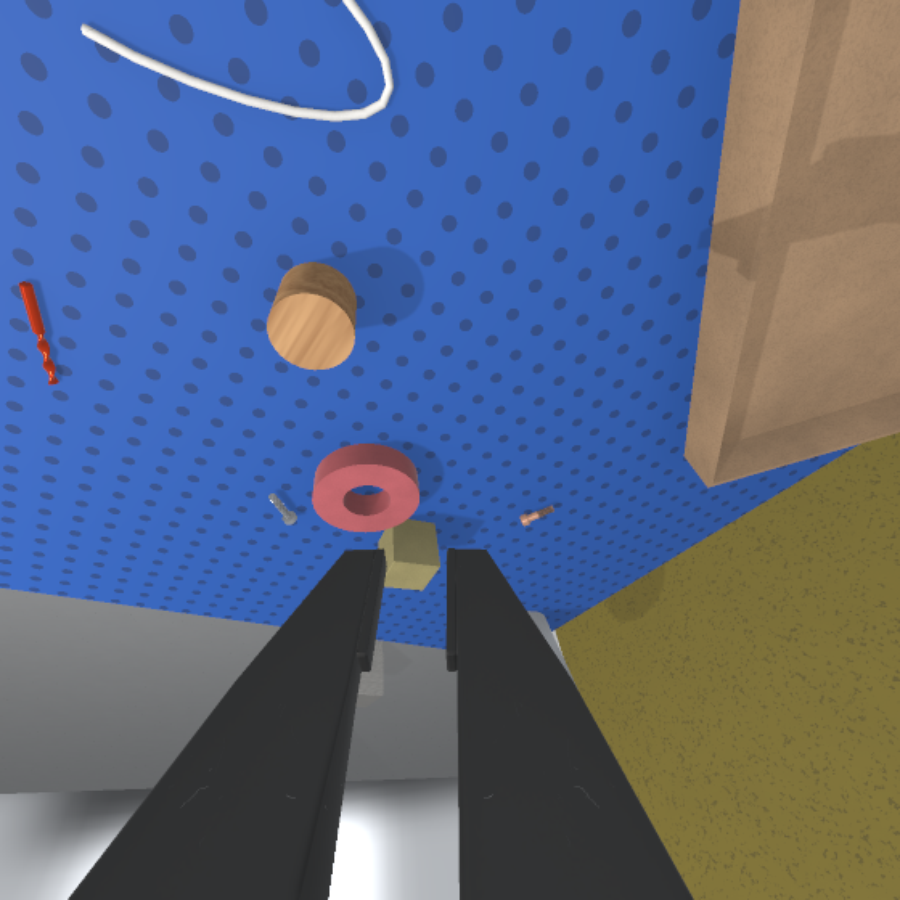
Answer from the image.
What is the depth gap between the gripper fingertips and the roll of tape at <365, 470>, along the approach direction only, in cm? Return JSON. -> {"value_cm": 13.8}
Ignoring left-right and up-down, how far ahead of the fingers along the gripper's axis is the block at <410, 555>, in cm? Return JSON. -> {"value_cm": 13.9}
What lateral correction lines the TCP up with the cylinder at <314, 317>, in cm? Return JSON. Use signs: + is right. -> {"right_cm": -4.9}
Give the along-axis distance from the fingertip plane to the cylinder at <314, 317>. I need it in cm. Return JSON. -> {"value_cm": 10.6}
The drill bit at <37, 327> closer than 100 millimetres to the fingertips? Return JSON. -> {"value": false}
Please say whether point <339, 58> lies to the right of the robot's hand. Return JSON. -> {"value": false}
